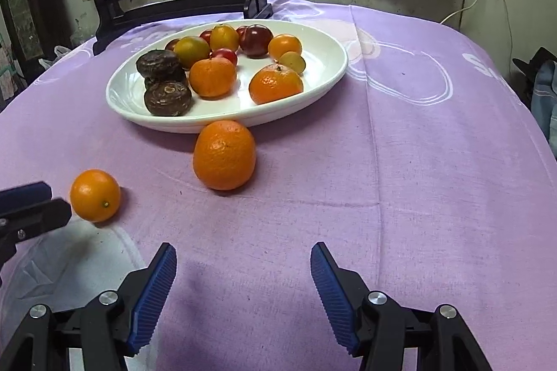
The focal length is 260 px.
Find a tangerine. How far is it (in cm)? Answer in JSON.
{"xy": [225, 155], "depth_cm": 15.1}
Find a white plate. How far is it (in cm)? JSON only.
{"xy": [326, 56], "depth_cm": 24.7}
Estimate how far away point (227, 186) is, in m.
0.162
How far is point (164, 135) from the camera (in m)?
0.219
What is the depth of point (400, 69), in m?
0.242
